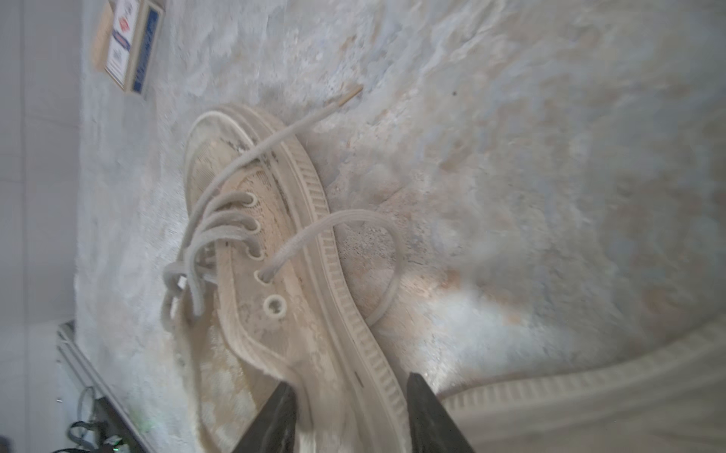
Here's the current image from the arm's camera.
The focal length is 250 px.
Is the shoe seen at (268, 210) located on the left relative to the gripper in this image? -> Yes
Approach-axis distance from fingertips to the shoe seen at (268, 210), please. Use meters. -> 0.077m
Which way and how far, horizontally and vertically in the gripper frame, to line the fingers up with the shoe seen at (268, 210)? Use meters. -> Left: 0.050m, up: 0.036m
